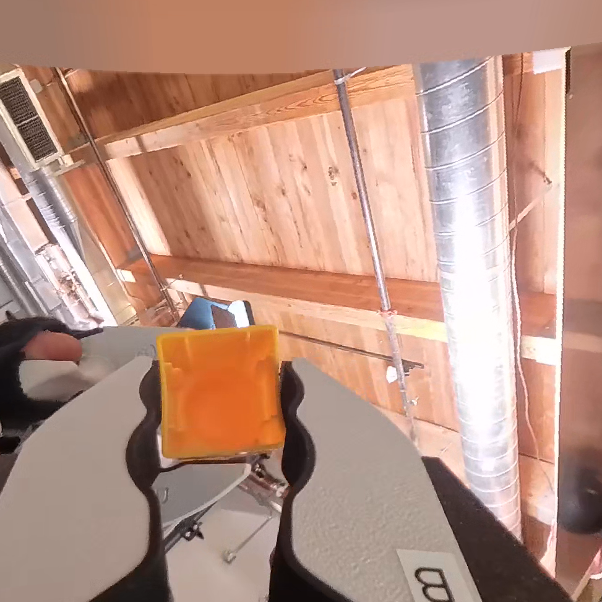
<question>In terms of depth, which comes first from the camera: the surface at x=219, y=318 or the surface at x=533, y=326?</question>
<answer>the surface at x=533, y=326</answer>
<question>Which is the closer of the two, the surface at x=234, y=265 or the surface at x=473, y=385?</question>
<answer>the surface at x=473, y=385</answer>
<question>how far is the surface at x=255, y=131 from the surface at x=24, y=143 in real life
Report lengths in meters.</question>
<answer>2.10 m</answer>
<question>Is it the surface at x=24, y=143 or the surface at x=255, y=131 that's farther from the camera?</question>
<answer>the surface at x=24, y=143</answer>
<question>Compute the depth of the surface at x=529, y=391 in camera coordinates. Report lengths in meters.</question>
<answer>3.17 m</answer>
